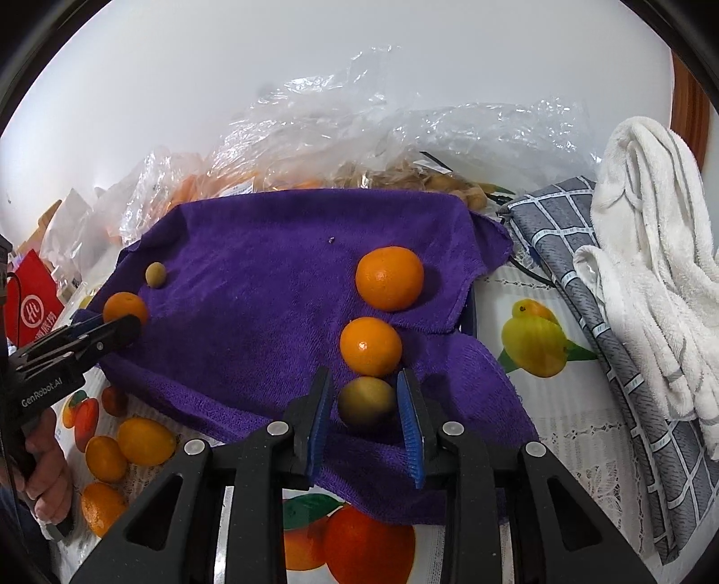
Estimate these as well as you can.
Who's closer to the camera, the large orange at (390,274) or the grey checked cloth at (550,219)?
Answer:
The large orange
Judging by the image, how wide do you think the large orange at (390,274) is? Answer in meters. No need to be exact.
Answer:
Approximately 0.04 m
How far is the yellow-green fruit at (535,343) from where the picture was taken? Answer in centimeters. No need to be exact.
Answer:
Approximately 16 cm
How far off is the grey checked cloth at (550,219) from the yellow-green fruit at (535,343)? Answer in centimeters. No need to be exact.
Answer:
Approximately 11 cm
